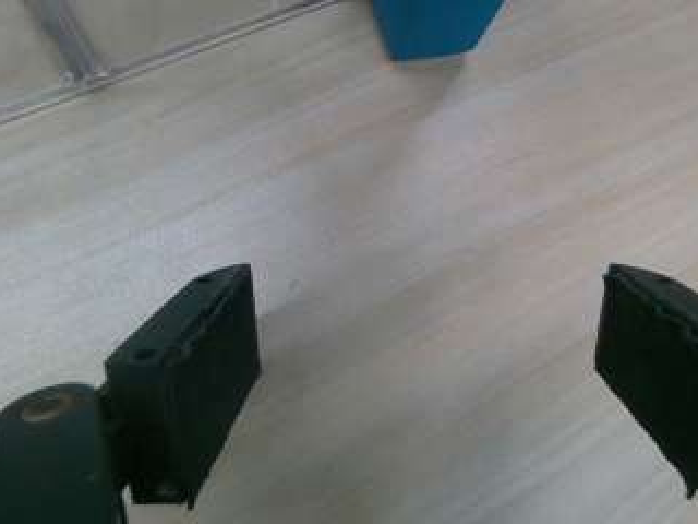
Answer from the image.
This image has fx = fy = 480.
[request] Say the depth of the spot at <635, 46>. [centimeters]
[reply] 16.3 centimetres
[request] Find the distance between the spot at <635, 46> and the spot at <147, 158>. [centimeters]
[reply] 16.8 centimetres
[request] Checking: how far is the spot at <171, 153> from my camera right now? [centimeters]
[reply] 13.1 centimetres
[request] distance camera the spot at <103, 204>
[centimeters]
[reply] 12.6 centimetres
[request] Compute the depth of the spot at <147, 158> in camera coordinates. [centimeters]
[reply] 13.0 centimetres
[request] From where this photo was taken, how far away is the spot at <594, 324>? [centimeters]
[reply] 14.1 centimetres
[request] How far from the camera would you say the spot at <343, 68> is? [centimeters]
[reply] 14.3 centimetres
